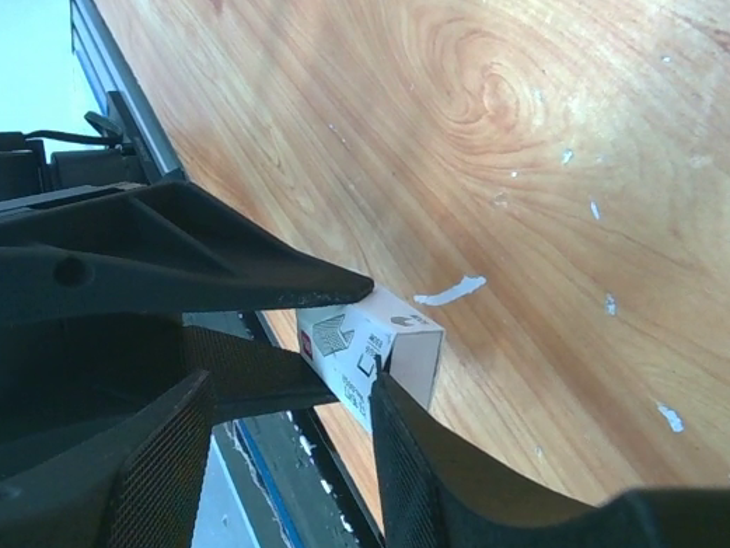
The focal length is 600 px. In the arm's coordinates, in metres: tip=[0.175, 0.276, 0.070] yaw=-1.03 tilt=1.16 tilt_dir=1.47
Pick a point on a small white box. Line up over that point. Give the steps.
Small white box: pixel (352, 332)
Spot straight below the gripper: (469, 345)
Gap right in the image: about -0.007 m
Gap up in the image: about 0.008 m
Image right, in the arm's axes = (cos(yaw), sin(yaw)) = (cos(-1.03), sin(-1.03)) = (0.515, -0.857)
Image up, in the arm's axes = (-sin(yaw), cos(yaw)) = (0.857, 0.515)
Move = gap right * image right + gap up * image up = -0.007 * (0.515, -0.857) + 0.008 * (0.857, 0.515) = (0.003, 0.010) m
Goal = tip + move = (0.175, 0.276) + (0.003, 0.010) = (0.178, 0.286) m
Length of the move = sqrt(0.003^2 + 0.010^2) = 0.010 m
Lined up already (within 0.02 m)? 0.010 < 0.02, so yes
